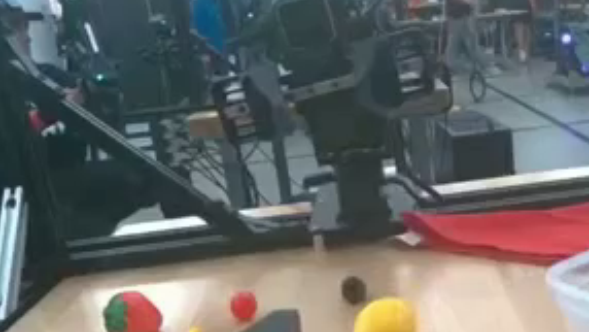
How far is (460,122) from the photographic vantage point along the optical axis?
2690 mm

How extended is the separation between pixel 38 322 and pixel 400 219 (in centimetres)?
38.0

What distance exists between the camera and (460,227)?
0.70 meters

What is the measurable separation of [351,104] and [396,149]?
180 mm

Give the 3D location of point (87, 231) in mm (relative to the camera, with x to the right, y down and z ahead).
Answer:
(-276, 93, 968)

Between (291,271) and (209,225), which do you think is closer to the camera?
(291,271)

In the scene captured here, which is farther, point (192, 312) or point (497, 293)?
point (192, 312)

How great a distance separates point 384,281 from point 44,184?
39.5 centimetres

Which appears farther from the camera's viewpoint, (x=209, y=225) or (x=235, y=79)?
(x=209, y=225)

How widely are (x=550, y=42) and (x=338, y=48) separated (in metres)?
4.33

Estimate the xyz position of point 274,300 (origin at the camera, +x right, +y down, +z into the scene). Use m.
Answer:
(-0.017, 0.127, 0.637)

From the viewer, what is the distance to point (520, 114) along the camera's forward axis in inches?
175.32

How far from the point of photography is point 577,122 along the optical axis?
4.17m

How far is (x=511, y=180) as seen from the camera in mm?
842

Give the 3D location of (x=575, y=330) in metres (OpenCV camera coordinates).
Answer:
(0.186, 0.108, 0.409)

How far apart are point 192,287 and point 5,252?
0.653 feet

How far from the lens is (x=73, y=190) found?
94.7cm

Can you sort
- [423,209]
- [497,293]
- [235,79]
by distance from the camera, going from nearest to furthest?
[497,293], [235,79], [423,209]

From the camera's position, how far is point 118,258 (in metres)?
0.80

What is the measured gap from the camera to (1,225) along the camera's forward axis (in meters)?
0.76

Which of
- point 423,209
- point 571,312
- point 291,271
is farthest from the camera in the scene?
point 423,209

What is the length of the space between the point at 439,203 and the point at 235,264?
250 mm

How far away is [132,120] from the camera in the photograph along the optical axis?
2136 millimetres
